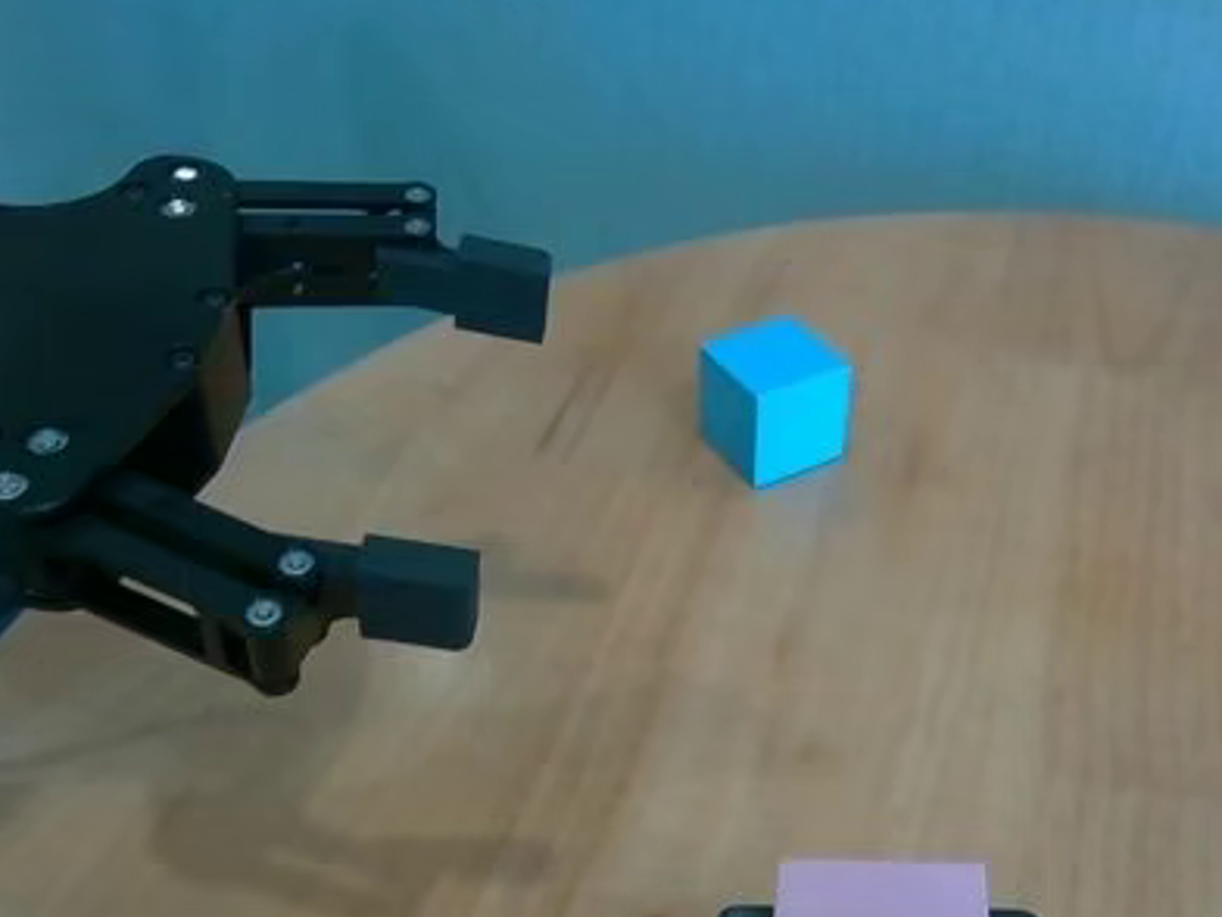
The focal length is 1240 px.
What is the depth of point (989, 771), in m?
0.273
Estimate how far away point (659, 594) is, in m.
0.308
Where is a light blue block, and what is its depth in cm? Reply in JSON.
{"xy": [774, 378], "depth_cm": 32.4}
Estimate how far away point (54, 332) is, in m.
0.198
